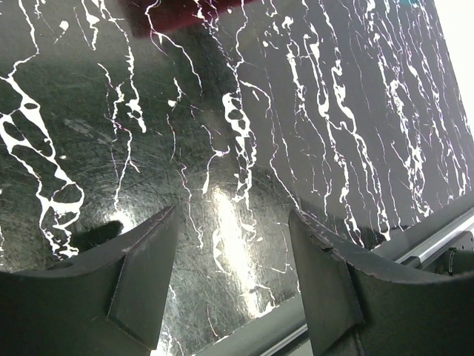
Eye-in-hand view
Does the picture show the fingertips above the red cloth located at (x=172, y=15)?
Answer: no
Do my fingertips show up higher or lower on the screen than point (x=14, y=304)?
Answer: higher
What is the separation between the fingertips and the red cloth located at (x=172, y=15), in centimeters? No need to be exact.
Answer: 20 cm
